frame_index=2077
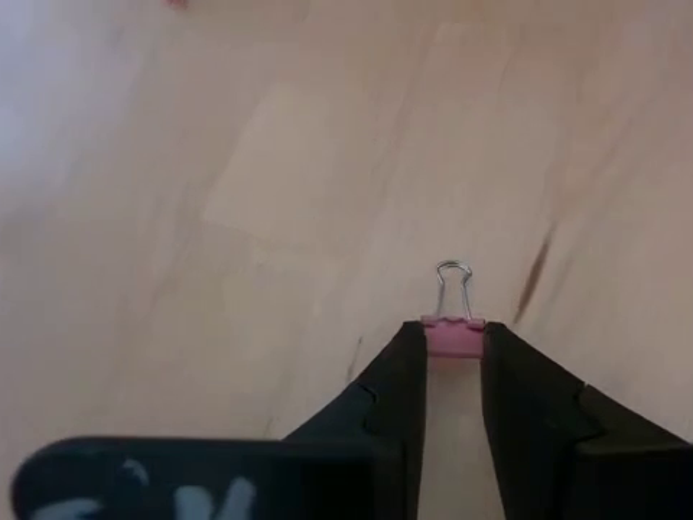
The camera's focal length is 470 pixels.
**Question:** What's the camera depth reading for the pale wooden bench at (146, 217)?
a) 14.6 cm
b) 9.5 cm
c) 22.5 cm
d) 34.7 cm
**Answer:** a

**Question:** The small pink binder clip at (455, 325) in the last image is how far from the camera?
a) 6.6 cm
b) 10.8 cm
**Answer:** b

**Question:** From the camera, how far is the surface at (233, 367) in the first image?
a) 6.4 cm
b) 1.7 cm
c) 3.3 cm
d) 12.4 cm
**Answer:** d

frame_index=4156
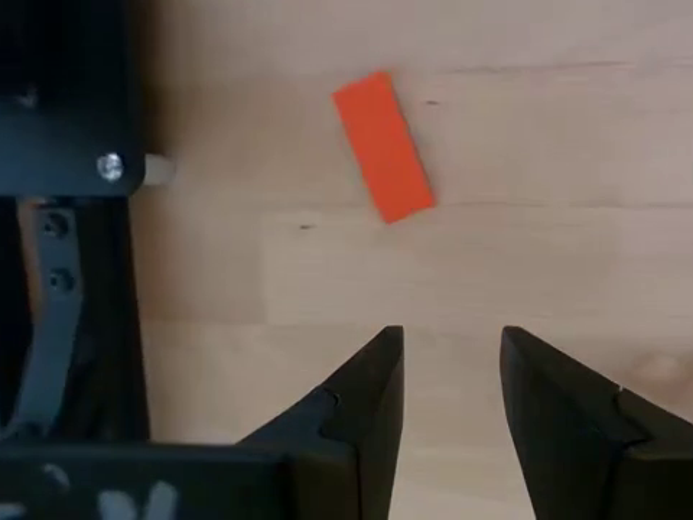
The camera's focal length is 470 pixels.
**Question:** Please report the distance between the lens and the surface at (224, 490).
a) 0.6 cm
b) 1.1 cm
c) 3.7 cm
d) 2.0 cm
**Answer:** c

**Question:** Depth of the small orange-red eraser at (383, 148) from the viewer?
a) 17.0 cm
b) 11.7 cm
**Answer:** a

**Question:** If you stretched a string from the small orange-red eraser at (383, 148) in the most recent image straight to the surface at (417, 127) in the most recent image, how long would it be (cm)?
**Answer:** 1.5 cm.

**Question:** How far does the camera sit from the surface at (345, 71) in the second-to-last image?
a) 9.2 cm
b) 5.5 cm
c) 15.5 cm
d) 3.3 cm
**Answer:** c

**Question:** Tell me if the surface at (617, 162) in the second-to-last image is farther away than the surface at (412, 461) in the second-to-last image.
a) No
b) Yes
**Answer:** b

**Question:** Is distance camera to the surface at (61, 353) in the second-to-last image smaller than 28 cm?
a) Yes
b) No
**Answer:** a

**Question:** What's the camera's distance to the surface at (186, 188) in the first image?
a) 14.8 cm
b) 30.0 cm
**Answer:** a

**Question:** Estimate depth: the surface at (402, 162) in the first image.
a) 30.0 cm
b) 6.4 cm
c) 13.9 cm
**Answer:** c

